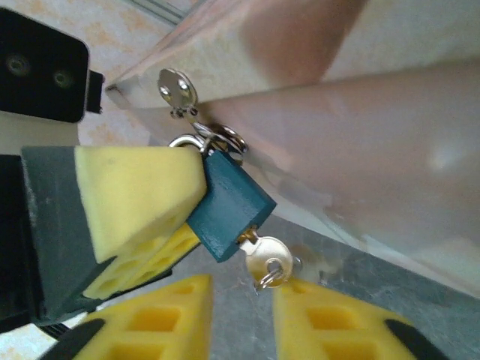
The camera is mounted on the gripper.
Pointing the fingers straight at the padlock seen at (229, 201) calls for a shift of 0.2 in left and 1.1 in up.
From the fingertips, the distance to the key seen at (266, 259) comes to 0.7 in.
